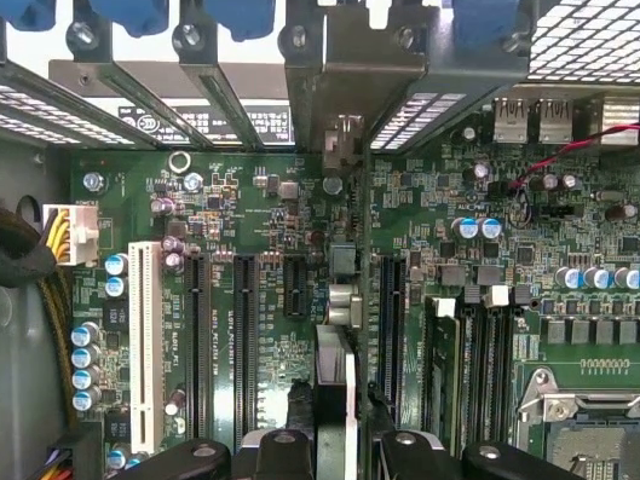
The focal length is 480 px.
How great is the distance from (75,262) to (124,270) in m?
0.021

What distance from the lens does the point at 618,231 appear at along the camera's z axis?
0.673ft

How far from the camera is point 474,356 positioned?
20.2cm

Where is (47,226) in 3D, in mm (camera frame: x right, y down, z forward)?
(-98, -5, 170)

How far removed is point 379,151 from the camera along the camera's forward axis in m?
0.196

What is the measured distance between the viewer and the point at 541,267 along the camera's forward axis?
20.4cm

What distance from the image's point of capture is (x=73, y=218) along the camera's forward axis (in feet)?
0.579

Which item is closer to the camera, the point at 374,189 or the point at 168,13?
the point at 168,13

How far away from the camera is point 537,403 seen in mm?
206

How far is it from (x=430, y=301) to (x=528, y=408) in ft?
0.212

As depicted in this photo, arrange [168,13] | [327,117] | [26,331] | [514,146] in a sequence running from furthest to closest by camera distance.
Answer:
1. [514,146]
2. [26,331]
3. [327,117]
4. [168,13]

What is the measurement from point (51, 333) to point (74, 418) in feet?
0.128

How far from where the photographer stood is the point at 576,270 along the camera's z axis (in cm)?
19.7

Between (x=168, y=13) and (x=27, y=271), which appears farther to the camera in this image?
(x=27, y=271)

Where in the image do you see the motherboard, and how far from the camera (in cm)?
(242, 200), 20.0 cm

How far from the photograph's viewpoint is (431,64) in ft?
0.304

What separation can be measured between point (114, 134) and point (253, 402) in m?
0.120

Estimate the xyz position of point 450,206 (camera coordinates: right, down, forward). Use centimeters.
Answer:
(5.5, -1.4, 20.3)

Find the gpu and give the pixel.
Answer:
(336,357)

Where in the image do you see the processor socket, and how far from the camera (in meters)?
(599,441), 0.206 meters
